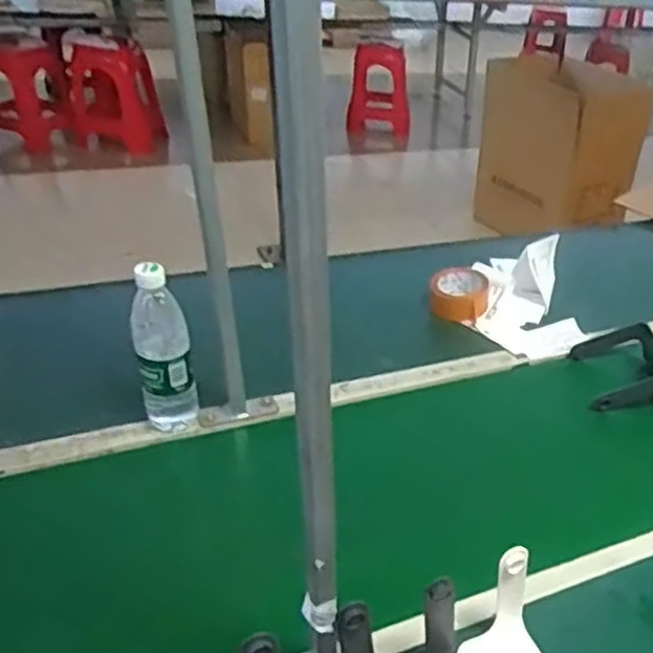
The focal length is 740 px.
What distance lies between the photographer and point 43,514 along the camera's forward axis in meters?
1.077

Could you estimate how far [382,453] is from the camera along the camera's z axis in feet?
4.106

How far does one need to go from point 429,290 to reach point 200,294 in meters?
0.509

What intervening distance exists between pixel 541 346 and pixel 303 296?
35.49 inches

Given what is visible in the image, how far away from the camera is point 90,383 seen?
1.371m

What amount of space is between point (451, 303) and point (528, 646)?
0.743 m

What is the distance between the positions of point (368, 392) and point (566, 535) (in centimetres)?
47.3

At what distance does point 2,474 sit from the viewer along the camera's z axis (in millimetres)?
1043

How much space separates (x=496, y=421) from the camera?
1.280 meters

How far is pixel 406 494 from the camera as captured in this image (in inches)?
50.48

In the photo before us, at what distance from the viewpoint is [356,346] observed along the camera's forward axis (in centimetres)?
133.6

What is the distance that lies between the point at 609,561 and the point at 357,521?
51.4 centimetres

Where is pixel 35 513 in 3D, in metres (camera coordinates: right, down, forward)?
(-0.384, 0.260, 1.072)

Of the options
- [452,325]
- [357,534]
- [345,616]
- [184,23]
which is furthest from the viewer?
[452,325]

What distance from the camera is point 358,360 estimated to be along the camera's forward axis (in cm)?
134.5

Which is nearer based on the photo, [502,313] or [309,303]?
[309,303]

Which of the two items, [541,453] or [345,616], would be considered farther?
[541,453]

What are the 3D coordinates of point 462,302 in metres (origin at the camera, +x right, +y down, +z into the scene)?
(0.251, -0.041, 1.355)

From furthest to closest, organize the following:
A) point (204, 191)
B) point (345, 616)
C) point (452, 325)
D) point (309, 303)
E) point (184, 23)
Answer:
1. point (452, 325)
2. point (204, 191)
3. point (184, 23)
4. point (345, 616)
5. point (309, 303)

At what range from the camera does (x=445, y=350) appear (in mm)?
1394

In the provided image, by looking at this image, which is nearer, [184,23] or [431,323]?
[184,23]

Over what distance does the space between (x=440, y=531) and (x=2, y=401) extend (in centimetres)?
74.0

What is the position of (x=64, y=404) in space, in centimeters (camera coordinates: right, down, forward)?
(-42.2, 14.1, 134.4)
